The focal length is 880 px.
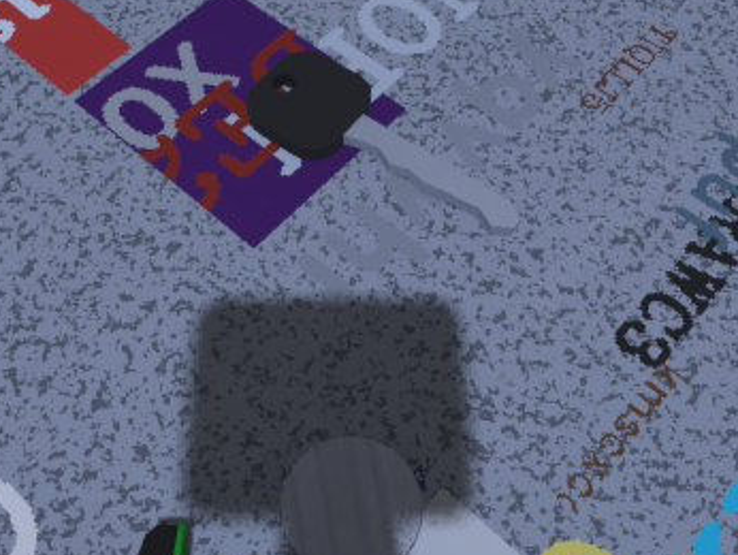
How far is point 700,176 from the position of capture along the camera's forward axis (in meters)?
0.146

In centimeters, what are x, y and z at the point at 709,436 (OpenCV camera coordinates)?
(4.7, 2.2, 12.5)

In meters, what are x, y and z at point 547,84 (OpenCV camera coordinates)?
(0.031, -0.034, 0.154)

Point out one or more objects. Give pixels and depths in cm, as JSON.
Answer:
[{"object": "key", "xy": [342, 118], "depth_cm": 14.5}, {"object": "coin", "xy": [350, 509], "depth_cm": 11.7}]

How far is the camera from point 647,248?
0.456 ft

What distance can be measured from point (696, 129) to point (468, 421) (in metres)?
0.066

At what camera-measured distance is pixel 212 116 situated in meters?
0.149

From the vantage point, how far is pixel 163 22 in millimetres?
159

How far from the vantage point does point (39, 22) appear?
0.519ft

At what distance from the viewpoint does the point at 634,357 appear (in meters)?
0.130

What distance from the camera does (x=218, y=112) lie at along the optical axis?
150 mm

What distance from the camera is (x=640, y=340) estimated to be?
0.132 meters
